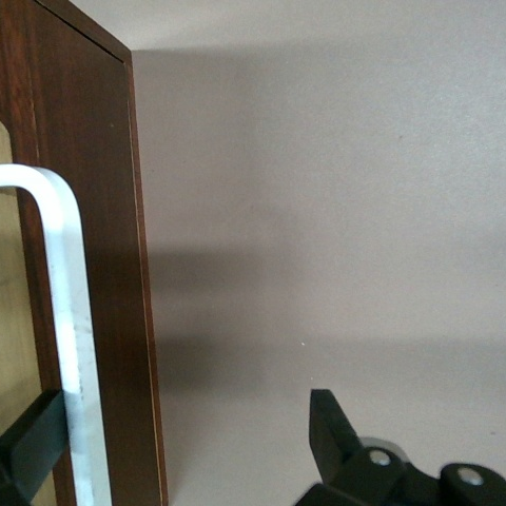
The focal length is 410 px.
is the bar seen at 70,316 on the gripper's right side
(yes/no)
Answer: no
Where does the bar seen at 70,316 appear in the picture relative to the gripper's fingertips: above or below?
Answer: above
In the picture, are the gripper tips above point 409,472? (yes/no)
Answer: yes
